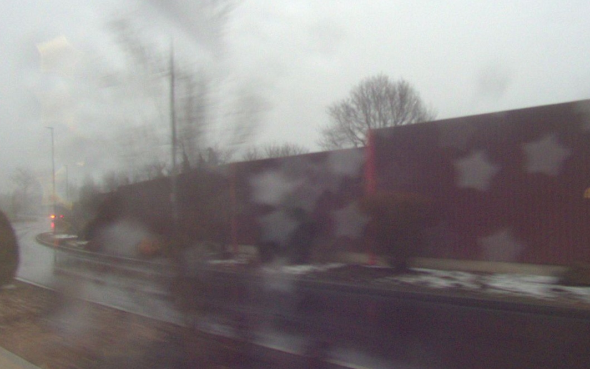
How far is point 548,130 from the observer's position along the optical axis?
10.4 m

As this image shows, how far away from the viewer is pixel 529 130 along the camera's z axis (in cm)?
1069

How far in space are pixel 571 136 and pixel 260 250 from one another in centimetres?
764

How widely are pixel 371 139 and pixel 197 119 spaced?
9516 mm

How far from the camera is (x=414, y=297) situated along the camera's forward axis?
940 centimetres

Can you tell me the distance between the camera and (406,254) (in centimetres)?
1122

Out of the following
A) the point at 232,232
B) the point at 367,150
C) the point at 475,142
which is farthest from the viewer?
the point at 367,150

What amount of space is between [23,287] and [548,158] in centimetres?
1066

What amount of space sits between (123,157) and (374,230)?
7418 mm

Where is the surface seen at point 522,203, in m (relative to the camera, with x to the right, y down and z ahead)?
(4.50, 0.37, 10.79)

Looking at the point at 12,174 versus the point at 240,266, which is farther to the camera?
the point at 12,174

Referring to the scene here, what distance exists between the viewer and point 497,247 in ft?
36.6

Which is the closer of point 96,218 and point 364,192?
point 364,192

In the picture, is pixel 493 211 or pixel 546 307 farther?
pixel 493 211

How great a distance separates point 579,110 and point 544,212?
6.29ft

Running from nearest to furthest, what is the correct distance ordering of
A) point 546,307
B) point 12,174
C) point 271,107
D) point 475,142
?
point 271,107, point 546,307, point 475,142, point 12,174

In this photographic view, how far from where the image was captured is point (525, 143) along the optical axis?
35.3ft

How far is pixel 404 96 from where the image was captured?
52169mm

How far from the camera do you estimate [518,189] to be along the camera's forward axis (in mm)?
10833

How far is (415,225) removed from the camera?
441 inches

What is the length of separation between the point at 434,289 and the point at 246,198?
5.80 metres

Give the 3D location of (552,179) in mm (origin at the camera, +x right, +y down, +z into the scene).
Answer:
(4901, -99, 10388)

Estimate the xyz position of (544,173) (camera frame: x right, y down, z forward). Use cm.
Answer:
(478, -20, 1046)
